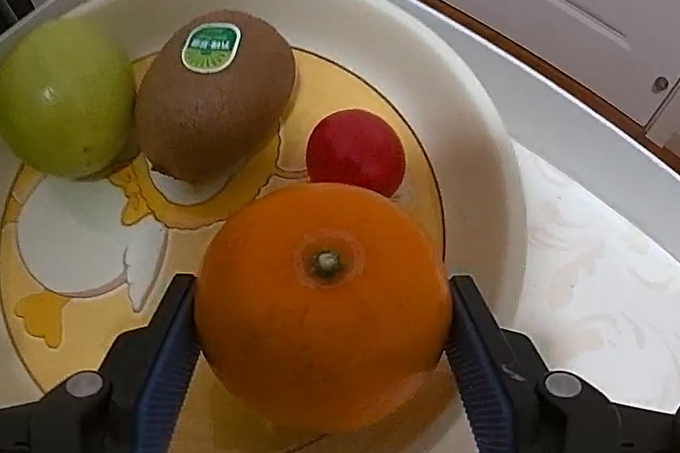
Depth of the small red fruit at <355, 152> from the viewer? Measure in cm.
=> 15.0 centimeters.
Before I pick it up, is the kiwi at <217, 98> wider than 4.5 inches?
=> Nope.
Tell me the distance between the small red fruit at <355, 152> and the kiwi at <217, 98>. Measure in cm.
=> 4.6 centimeters.
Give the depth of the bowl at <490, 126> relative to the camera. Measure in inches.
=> 5.9 inches.
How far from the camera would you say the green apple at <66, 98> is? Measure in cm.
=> 14.2 centimeters.
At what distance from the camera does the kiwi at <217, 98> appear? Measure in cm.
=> 15.2 centimeters.
